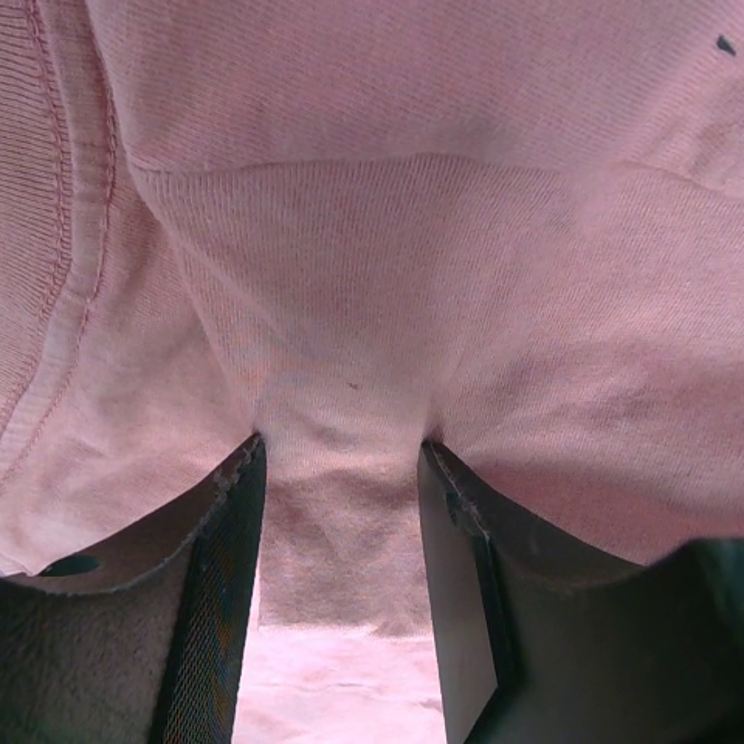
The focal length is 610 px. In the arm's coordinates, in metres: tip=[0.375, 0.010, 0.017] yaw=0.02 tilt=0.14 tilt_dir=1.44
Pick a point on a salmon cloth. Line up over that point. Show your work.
Salmon cloth: pixel (484, 233)
Where the gripper would land: (345, 449)
Offset right in the image ≈ 0.024 m
Offset up in the image ≈ 0.061 m
Image right, in the arm's axes = (cos(yaw), sin(yaw)) = (cos(0.02), sin(0.02)) = (1.000, 0.020)
Image up, in the arm's axes = (-sin(yaw), cos(yaw)) = (-0.020, 1.000)
Move = offset right × image right + offset up × image up = 0.024 × (1.000, 0.020) + 0.061 × (-0.020, 1.000) = (0.023, 0.061) m
New position = tip + move = (0.375, 0.010) + (0.023, 0.061) = (0.398, 0.071) m
Length of the move = √(0.023² + 0.061²) = 0.065 m
Lined up already (within 0.02 m)? 0.065 ≥ 0.02, so no
